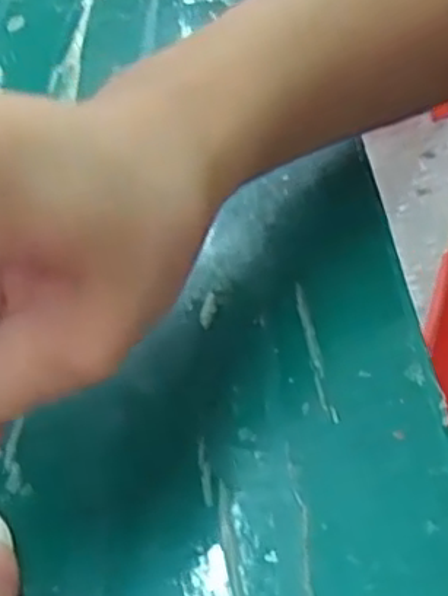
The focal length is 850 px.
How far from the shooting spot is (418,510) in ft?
0.732

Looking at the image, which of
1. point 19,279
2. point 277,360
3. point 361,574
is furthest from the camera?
point 277,360

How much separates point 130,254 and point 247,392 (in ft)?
0.266

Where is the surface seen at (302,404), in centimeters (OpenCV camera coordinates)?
(2.3, 3.2, 25.3)

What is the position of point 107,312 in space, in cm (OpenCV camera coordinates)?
(-2.6, 0.3, 18.9)

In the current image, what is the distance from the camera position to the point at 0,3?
1.584 feet

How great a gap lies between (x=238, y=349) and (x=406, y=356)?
53 mm

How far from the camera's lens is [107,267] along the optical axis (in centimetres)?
18.8

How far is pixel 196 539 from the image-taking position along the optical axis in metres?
0.221

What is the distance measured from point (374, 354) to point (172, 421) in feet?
0.220

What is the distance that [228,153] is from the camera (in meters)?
0.221

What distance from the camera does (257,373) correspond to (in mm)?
264

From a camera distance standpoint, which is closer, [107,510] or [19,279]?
[19,279]

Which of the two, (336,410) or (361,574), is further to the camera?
(336,410)

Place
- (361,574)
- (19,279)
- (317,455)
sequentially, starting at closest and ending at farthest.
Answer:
(19,279)
(361,574)
(317,455)

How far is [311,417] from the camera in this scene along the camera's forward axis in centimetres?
24.9

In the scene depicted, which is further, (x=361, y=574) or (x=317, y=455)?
(x=317, y=455)

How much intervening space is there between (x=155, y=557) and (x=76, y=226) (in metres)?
0.090

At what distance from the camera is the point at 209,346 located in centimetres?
27.4

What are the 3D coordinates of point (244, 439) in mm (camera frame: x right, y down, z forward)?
(6, 41, 245)

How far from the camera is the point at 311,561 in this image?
213 mm

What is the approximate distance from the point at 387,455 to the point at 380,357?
3.8 cm
